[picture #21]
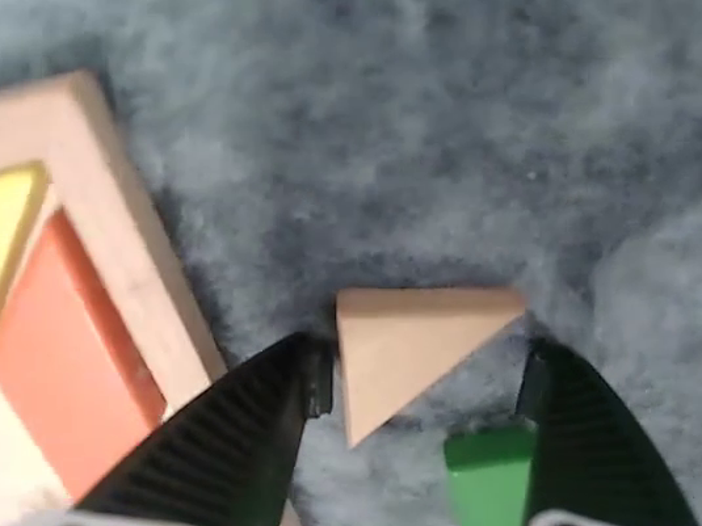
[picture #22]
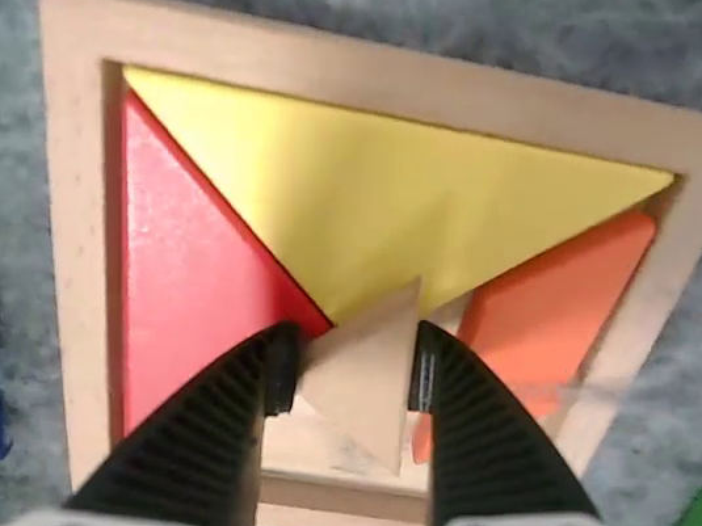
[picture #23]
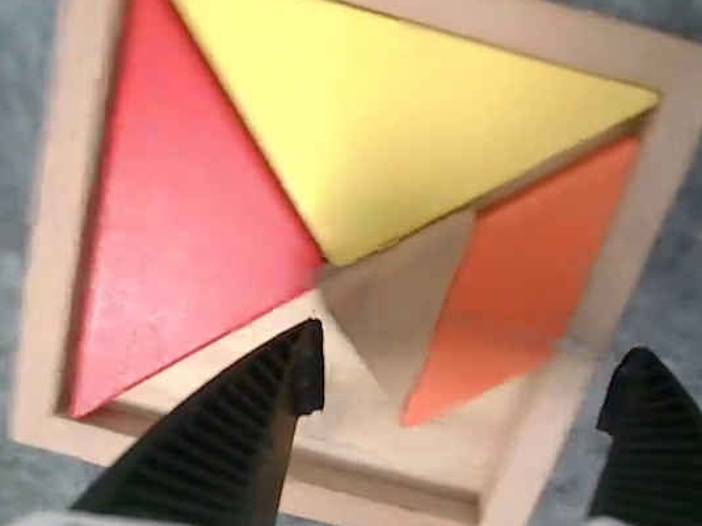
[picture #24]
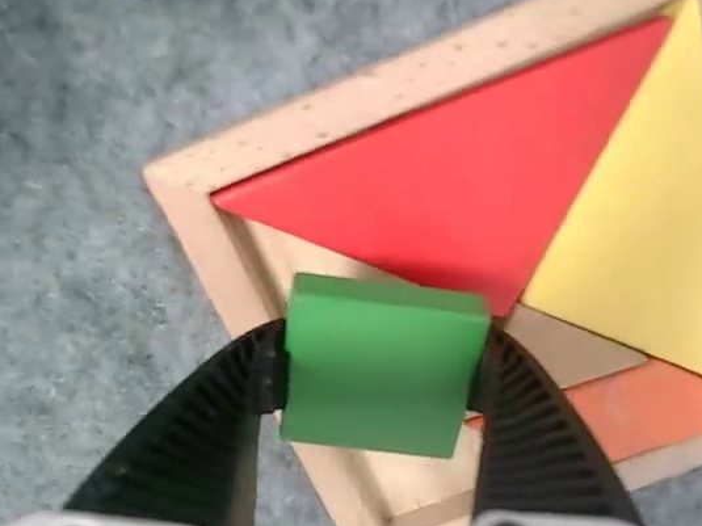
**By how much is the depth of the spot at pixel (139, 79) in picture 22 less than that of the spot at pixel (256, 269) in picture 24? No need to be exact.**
3 centimeters

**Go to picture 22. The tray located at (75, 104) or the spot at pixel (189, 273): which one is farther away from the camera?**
the spot at pixel (189, 273)

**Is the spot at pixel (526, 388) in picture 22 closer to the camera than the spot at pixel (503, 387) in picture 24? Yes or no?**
no

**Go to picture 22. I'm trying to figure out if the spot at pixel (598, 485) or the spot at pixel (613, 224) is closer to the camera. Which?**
the spot at pixel (613, 224)

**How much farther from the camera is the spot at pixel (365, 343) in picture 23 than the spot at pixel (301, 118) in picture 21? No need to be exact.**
3 centimeters

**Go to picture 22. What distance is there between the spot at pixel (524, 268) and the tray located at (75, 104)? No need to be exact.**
9 centimeters

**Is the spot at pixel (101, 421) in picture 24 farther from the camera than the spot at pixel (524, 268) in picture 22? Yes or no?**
yes

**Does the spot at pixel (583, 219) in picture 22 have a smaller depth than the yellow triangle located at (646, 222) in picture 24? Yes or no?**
yes

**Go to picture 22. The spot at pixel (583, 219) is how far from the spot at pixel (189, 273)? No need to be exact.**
8 centimeters

